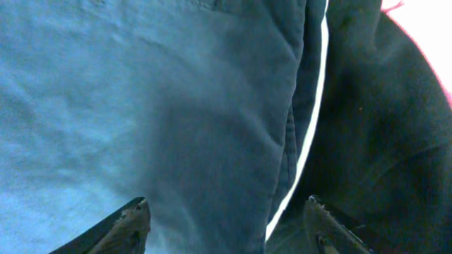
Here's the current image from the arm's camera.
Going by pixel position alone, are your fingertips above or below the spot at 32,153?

below

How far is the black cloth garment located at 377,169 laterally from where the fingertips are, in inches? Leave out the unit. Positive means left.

-3

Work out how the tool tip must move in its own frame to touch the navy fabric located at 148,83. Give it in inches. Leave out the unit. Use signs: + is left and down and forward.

(2, -1, 2)

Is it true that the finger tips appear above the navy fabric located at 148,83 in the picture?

no

